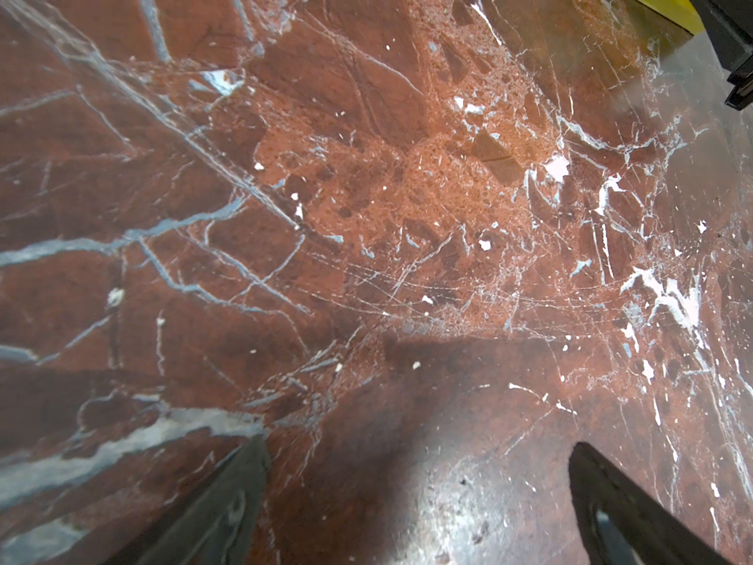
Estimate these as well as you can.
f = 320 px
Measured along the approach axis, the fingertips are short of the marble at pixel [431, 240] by 0.07 meters.
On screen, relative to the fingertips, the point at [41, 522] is lower.
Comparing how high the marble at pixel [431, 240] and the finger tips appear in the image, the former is higher.
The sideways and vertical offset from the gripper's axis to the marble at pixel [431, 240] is 0.01 meters to the right and 0.04 meters up.
